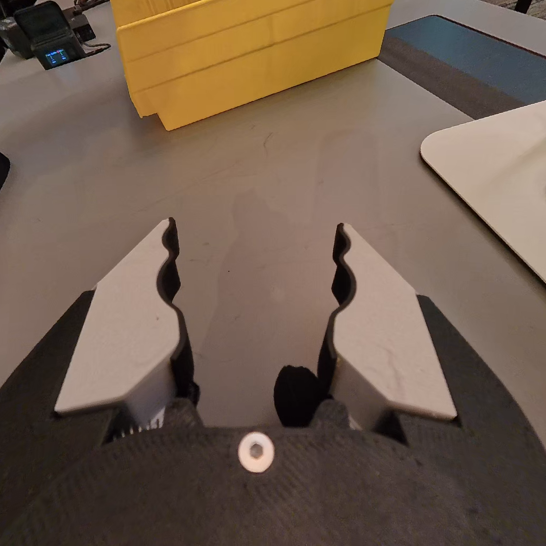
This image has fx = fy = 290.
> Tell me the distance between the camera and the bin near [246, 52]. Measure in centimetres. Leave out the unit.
27.2
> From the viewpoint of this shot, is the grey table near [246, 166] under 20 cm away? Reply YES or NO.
NO
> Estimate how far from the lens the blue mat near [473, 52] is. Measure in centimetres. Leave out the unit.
31.6
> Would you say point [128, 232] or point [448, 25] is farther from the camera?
point [448, 25]
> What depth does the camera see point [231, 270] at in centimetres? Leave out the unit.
20.8
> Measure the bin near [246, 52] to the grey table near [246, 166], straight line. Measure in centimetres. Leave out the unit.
11.8
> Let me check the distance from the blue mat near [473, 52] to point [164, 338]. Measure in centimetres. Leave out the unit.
43.0
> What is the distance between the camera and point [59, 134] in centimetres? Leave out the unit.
34.2
